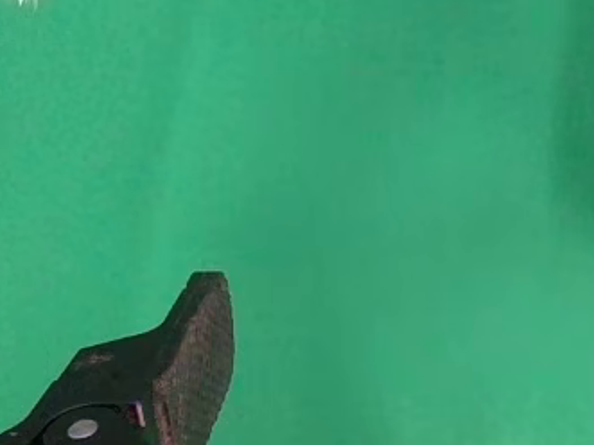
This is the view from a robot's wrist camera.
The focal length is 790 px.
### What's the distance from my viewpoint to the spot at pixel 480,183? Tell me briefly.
Seen from the camera, the spot at pixel 480,183 lies at a depth of 35.8 centimetres.

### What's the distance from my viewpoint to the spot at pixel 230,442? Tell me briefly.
Seen from the camera, the spot at pixel 230,442 lies at a depth of 33.4 centimetres.

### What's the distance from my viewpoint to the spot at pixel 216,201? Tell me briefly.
Seen from the camera, the spot at pixel 216,201 lies at a depth of 34.4 centimetres.

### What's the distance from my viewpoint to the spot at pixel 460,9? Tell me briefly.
Seen from the camera, the spot at pixel 460,9 lies at a depth of 36.9 centimetres.

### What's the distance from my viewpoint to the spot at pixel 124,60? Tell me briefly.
Seen from the camera, the spot at pixel 124,60 lies at a depth of 34.7 centimetres.

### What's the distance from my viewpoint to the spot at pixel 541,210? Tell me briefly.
Seen from the camera, the spot at pixel 541,210 lies at a depth of 36.0 centimetres.

